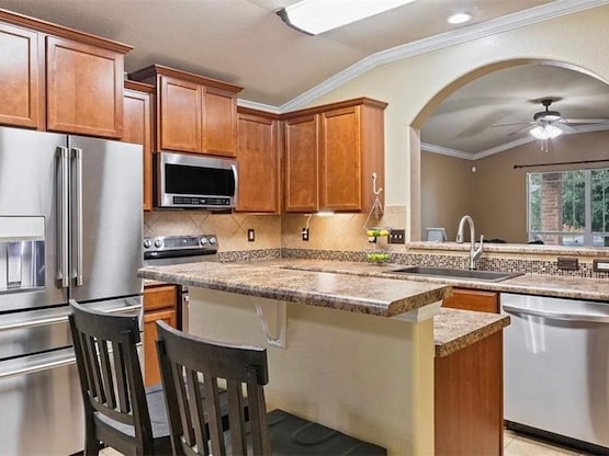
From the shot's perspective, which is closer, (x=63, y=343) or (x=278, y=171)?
(x=63, y=343)

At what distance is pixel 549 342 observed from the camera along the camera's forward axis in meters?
2.66

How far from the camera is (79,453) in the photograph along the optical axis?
2.56 metres

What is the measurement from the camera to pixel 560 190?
27.0 feet

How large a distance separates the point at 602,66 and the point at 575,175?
5.75 metres

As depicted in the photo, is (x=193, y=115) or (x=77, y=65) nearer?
(x=77, y=65)

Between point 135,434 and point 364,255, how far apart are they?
2954 millimetres

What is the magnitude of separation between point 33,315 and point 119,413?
1.24 metres

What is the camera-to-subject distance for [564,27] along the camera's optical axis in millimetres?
3106

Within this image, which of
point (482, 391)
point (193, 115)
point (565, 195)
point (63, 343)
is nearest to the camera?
point (482, 391)

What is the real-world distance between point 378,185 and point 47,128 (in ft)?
8.00

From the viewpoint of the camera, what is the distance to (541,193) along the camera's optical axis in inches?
334

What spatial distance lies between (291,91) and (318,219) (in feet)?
3.96

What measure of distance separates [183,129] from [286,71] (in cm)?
107

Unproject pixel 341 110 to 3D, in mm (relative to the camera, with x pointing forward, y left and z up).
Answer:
(3954, -308, 974)

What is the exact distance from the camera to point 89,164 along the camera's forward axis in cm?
261

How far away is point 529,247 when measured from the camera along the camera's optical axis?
10.9 ft

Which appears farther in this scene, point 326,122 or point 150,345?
point 326,122

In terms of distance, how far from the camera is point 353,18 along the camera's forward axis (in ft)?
9.62

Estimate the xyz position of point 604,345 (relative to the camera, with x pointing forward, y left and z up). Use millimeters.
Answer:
(2475, -1551, -611)

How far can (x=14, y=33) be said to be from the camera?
2454mm

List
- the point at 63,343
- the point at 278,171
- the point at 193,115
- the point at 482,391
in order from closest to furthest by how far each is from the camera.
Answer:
1. the point at 482,391
2. the point at 63,343
3. the point at 193,115
4. the point at 278,171

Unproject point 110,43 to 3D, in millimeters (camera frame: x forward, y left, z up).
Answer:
(2826, 1144, 1090)
